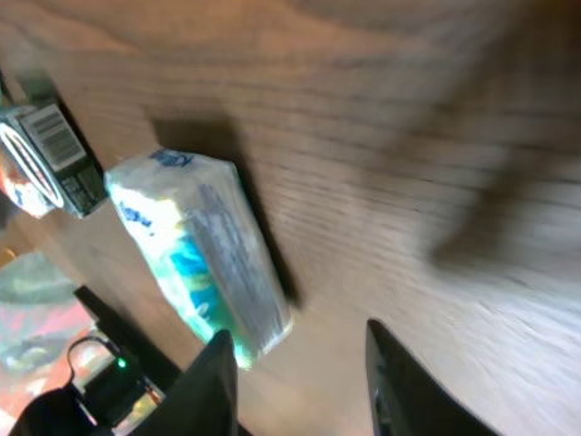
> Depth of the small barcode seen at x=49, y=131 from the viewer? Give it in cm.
20.9
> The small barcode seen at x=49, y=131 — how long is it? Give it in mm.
30
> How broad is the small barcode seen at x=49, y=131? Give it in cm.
1.8
